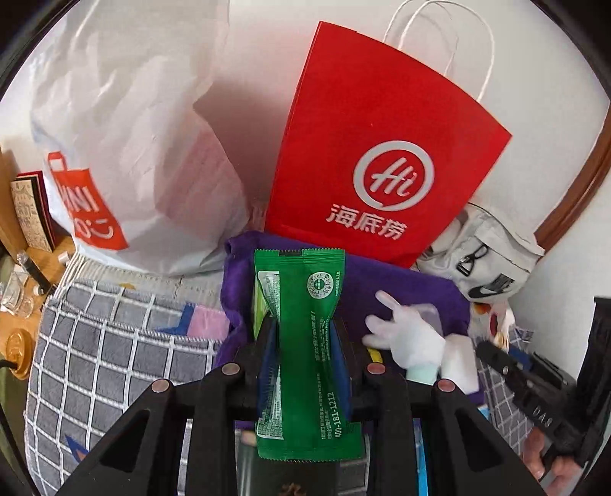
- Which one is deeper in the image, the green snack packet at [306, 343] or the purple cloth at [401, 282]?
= purple cloth
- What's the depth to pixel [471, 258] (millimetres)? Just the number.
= 308
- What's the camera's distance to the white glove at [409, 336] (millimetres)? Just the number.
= 225
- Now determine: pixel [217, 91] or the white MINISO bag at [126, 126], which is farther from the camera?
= pixel [217, 91]
